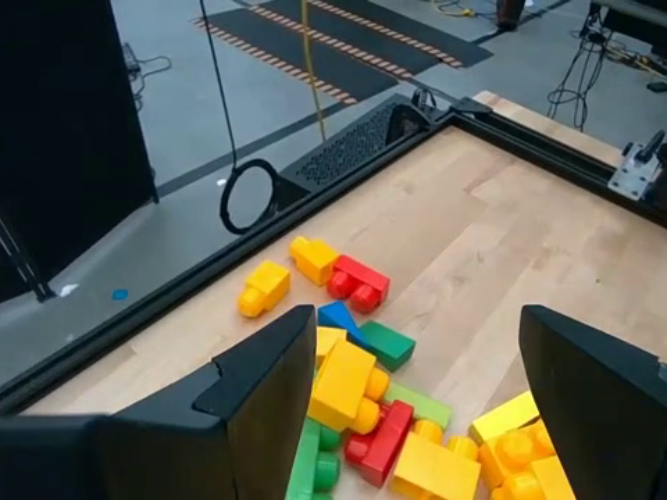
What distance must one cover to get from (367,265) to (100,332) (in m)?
0.279

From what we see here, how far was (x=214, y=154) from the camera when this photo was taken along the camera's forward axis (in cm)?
204.6

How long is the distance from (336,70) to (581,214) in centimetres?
237.6

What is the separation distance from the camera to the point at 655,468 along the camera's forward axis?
0.057 meters

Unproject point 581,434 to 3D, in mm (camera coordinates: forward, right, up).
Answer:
(76, 44, -33)

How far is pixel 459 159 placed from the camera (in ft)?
2.343

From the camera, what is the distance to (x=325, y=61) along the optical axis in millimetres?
2809

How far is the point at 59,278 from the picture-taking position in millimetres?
1508

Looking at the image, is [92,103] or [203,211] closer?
[92,103]

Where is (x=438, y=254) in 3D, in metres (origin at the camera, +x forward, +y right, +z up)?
(0.558, 0.133, -0.006)

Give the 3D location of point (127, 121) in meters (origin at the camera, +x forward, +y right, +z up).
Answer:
(1.543, -0.670, 0.421)

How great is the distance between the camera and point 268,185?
72.16 inches

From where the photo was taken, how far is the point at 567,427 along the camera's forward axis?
8.0 centimetres

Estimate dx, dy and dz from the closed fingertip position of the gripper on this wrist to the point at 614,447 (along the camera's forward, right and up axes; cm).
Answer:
(-4.2, 2.3, -1.1)

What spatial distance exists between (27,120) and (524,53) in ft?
10.312

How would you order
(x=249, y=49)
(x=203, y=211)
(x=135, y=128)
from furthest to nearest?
(x=249, y=49) → (x=203, y=211) → (x=135, y=128)

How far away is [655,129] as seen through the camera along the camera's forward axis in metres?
2.551

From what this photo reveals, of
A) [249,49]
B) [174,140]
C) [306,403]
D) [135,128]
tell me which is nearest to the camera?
[306,403]

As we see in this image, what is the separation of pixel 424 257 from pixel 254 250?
0.204 metres

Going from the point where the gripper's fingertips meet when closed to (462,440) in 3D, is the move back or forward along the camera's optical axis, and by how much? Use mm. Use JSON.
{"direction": "forward", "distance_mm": 259}

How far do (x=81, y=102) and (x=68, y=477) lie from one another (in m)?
1.568

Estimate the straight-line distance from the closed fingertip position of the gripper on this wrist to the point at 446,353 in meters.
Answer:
0.371

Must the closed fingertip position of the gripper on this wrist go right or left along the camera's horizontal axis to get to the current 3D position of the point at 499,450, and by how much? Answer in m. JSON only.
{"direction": "right", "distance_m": 0.113}

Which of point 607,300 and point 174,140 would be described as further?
point 174,140

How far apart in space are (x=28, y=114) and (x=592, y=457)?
4.889 ft

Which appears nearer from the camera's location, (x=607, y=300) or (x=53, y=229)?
(x=607, y=300)

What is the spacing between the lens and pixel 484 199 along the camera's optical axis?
2.114 ft
